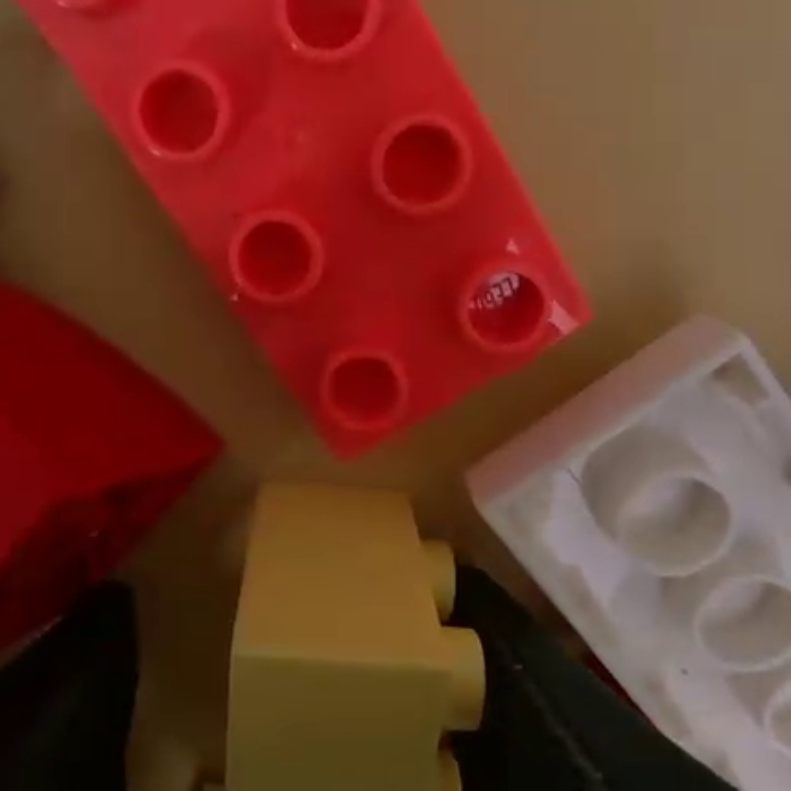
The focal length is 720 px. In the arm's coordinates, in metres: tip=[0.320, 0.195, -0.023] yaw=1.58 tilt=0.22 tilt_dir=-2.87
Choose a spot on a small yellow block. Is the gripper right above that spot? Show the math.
Small yellow block: pixel (338, 646)
Spot straight below the gripper: (292, 616)
Error right in the image ≈ 0.006 m
Error up in the image ≈ 0.015 m (as if seen from straight overhead; perspective puts the point's pixel below the landing spot)
Image right, in the arm's axes = (cos(yaw), sin(yaw)) = (cos(1.58), sin(1.58)) = (-0.009, 1.000)
Image up, in the arm's axes = (-sin(yaw), cos(yaw)) = (-1.000, -0.009)
Move = error right · image right + error up · image up = 0.006 · (-0.009, 1.000) + 0.015 · (-1.000, -0.009) = (-0.015, 0.006) m
Target = tip + move = (0.320, 0.195) + (-0.015, 0.006) = (0.305, 0.201) m
Length of the move = √((-0.015)² + 0.006²) = 0.016 m
Lined up (within 0.02 m)? 0.016 < 0.02, so yes
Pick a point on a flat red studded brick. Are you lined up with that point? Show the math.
Flat red studded brick: pixel (292, 165)
Spot straight below the gripper: (292, 616)
Error right in the image ≈ 0.002 m
Error up in the image ≈ 0.057 m
Image right, in the arm's axes = (cos(yaw), sin(yaw)) = (cos(1.58), sin(1.58)) = (-0.009, 1.000)
Image up, in the arm's axes = (-sin(yaw), cos(yaw)) = (-1.000, -0.009)
Move = error right · image right + error up · image up = 0.002 · (-0.009, 1.000) + 0.057 · (-1.000, -0.009) = (-0.057, 0.001) m
Target = tip + move = (0.320, 0.195) + (-0.057, 0.001) = (0.263, 0.196) m
Length of the move = √((-0.057)² + 0.001²) = 0.057 m
Lined up (within 0.02 m)? 0.057 ≥ 0.02, so no
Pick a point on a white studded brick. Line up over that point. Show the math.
White studded brick: pixel (725, 572)
Spot straight below the gripper: (292, 616)
Error right in the image ≈ 0.049 m
Error up in the image ≈ 0.013 m
Image right, in the arm's axes = (cos(yaw), sin(yaw)) = (cos(1.58), sin(1.58)) = (-0.009, 1.000)
Image up, in the arm's axes = (-sin(yaw), cos(yaw)) = (-1.000, -0.009)
Move = error right · image right + error up · image up = 0.049 · (-0.009, 1.000) + 0.013 · (-1.000, -0.009) = (-0.013, 0.049) m
Target = tip + move = (0.320, 0.195) + (-0.013, 0.049) = (0.307, 0.244) m
Length of the move = √((-0.013)² + 0.049²) = 0.051 m
Already lined up (within 0.02 m)? 0.051 ≥ 0.02, so no
